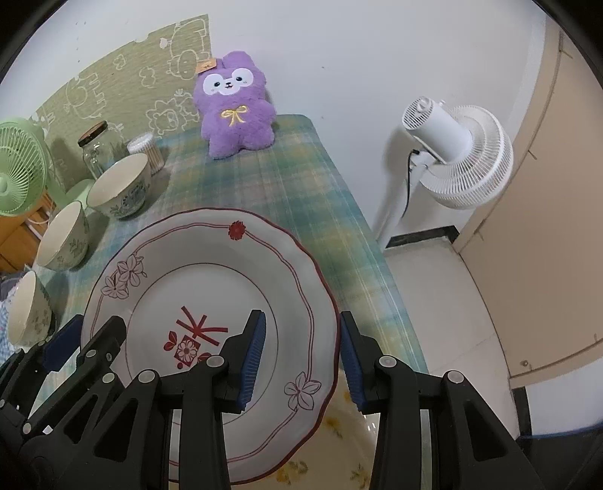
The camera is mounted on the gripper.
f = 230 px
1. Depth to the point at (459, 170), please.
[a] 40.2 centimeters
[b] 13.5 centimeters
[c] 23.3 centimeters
[a]
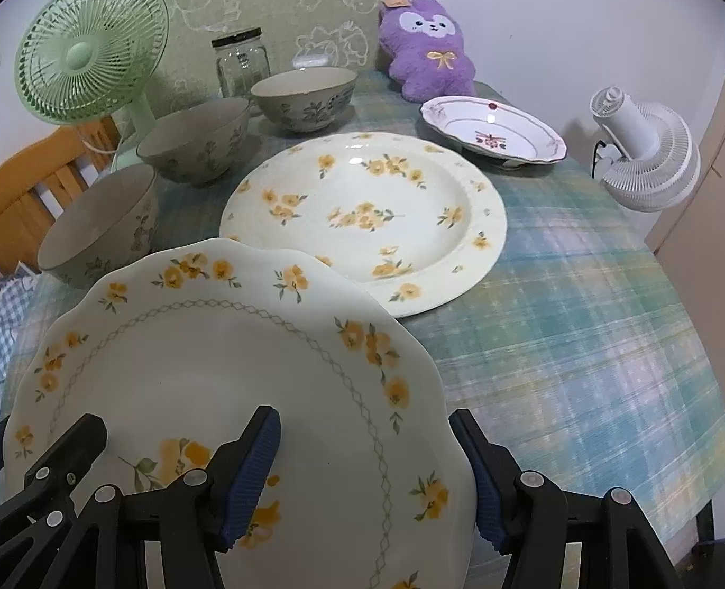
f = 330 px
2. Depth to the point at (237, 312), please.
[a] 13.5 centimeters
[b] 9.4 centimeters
[a]
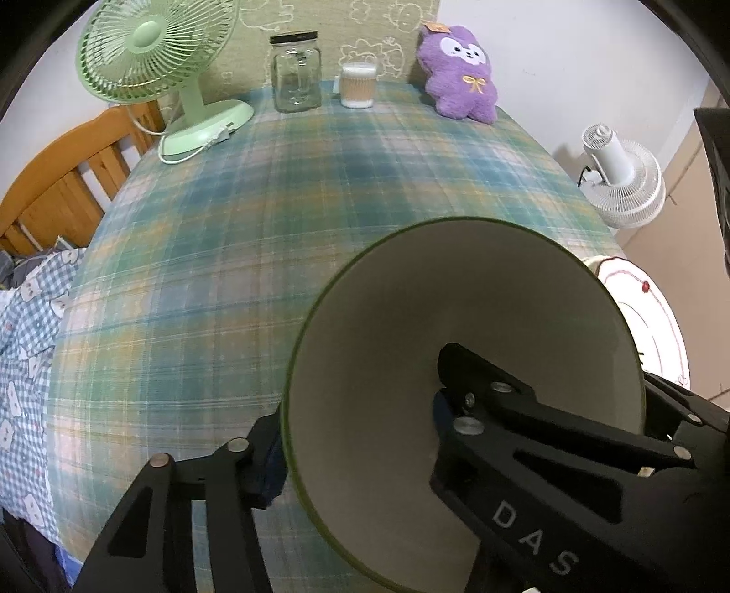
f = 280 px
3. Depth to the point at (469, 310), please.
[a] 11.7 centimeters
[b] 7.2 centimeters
[a]
